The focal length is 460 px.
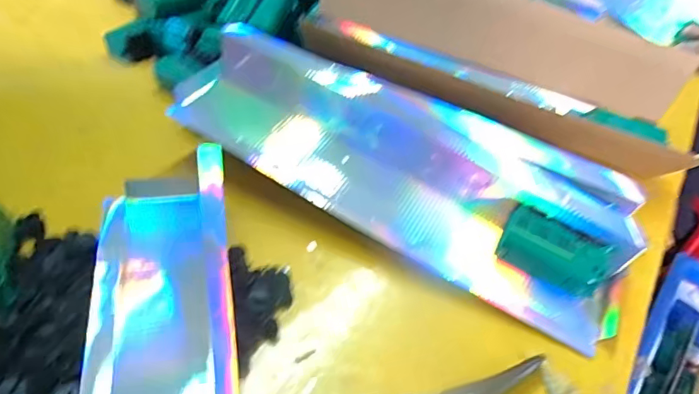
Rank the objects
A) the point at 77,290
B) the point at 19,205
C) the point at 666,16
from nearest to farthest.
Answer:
1. the point at 77,290
2. the point at 19,205
3. the point at 666,16

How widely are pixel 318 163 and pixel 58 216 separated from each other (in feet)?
0.851

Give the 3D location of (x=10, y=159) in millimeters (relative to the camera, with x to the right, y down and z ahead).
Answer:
(-373, -41, 506)

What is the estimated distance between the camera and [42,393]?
31.9 cm

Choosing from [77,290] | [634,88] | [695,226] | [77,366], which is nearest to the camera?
[77,366]

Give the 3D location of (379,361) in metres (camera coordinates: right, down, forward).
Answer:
(0.025, 0.139, 0.390)

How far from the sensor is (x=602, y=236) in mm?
419

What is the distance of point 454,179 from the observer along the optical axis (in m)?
0.476

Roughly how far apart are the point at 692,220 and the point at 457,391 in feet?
3.240

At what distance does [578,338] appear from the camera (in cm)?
39.6

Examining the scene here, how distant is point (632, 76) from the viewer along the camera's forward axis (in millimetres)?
592

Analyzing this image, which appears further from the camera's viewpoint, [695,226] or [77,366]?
[695,226]

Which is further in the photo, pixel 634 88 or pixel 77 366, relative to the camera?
pixel 634 88

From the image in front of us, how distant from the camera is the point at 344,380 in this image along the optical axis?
37.2 cm

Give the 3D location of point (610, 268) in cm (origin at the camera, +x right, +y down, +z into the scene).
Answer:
(23.2, 6.3, 40.8)

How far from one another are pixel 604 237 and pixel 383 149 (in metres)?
0.226

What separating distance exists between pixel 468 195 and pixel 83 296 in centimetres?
36.0

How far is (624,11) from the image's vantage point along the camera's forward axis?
993 millimetres

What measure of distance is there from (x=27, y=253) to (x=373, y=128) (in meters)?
0.346

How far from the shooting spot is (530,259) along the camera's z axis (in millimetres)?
413

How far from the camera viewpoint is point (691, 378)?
2.936ft

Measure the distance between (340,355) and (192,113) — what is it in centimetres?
29.3

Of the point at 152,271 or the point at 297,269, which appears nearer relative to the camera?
the point at 152,271
